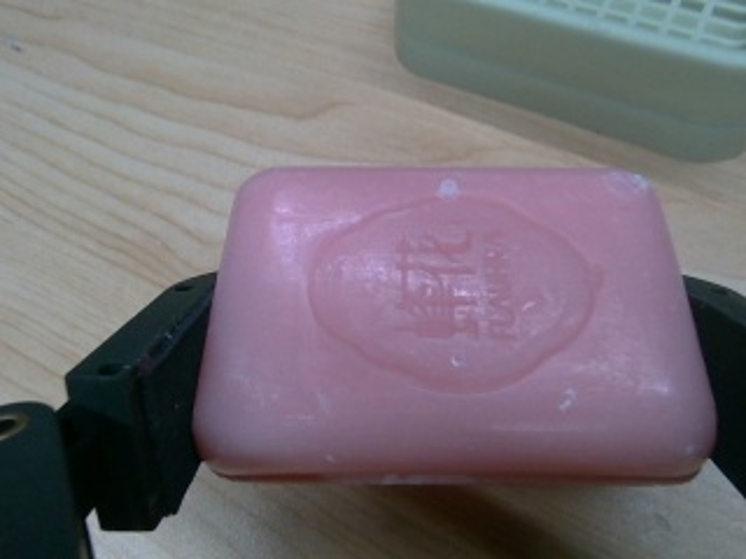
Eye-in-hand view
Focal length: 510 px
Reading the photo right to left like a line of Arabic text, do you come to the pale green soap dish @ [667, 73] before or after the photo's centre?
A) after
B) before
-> B)
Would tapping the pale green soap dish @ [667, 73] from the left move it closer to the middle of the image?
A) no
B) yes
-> A)
